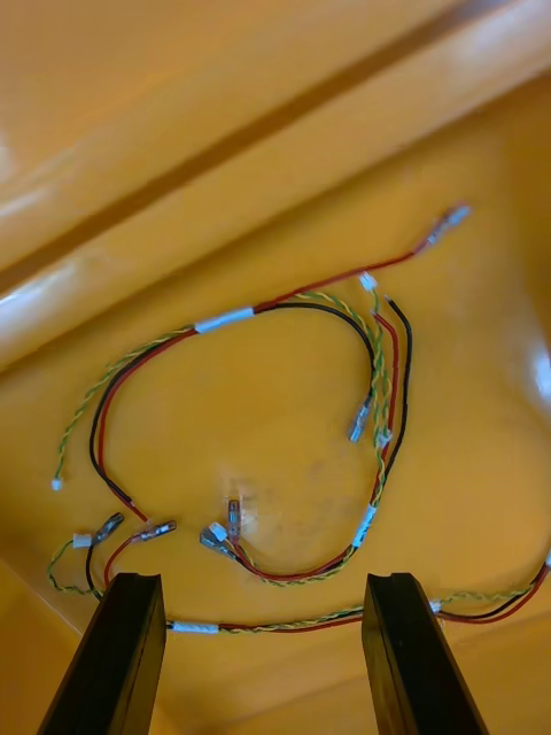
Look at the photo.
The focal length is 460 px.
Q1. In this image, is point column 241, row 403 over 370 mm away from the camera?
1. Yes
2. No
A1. 2

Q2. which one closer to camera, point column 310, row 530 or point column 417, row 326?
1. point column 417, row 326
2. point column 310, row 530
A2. 1

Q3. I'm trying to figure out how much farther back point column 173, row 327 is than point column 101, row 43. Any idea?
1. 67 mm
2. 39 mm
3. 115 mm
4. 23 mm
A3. 2

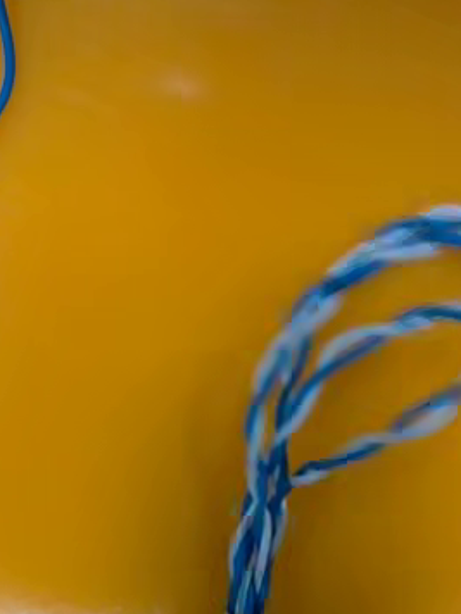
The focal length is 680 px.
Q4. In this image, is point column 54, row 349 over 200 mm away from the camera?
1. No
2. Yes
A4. 1

